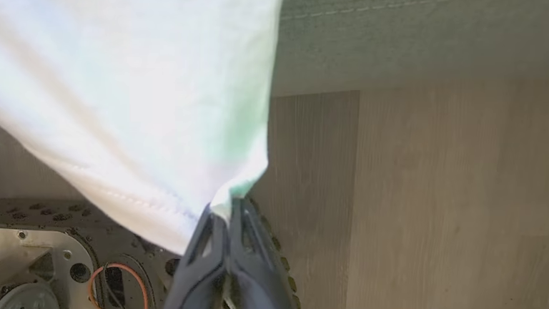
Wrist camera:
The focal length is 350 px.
Depth reading at the surface at x=352, y=120? Answer: ~0.470 m
Which sits closer to the camera, the surface at x=429, y=109 or the surface at x=485, y=297, in this frame? Answer: The surface at x=429, y=109
What's the distance to the surface at x=510, y=151 from the camera position? Answer: ~0.474 m
